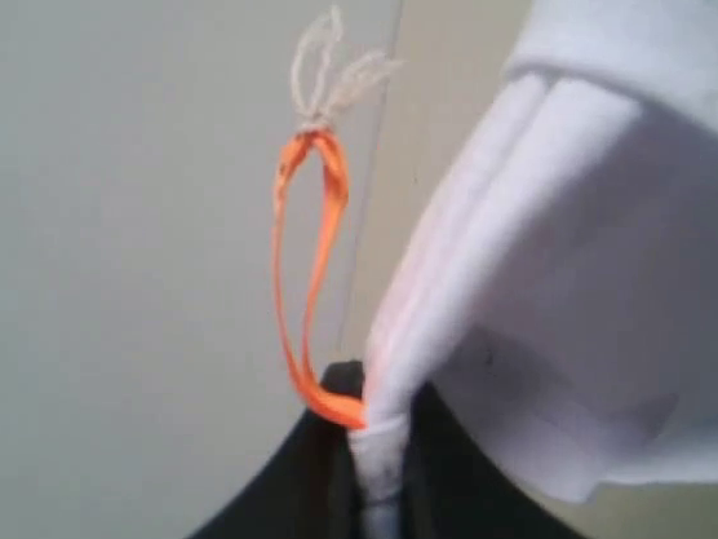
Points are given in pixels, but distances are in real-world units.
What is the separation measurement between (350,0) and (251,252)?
0.590ft

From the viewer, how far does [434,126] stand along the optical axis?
37.3 centimetres

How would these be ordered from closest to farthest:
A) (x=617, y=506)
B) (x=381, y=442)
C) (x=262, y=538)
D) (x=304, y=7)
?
(x=262, y=538), (x=381, y=442), (x=617, y=506), (x=304, y=7)

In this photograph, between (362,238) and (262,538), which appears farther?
(362,238)

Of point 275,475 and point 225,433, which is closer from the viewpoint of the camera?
point 275,475

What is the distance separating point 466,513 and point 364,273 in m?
0.376

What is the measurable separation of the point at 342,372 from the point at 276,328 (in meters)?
0.361

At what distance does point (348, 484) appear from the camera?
7.9 centimetres

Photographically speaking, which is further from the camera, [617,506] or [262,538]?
[617,506]

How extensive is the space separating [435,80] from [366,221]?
0.368 ft

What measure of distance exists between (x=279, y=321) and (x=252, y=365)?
0.125ft

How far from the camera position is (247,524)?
0.229ft

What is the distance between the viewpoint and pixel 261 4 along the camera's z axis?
1.268ft

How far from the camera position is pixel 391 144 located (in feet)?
1.336

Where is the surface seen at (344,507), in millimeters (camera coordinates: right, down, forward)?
(-2, 27, 73)

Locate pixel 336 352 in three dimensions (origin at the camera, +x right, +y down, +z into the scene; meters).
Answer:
(-0.017, 0.062, 0.484)

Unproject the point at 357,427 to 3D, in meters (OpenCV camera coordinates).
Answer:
(0.000, 0.022, 0.092)

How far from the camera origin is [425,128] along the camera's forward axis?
379 millimetres

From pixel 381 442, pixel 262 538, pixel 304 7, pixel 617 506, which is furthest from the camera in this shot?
pixel 304 7

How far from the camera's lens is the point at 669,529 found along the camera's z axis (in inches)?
10.59

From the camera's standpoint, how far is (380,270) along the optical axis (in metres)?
0.430

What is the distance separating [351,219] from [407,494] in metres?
0.382

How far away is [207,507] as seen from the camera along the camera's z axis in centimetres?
48.9
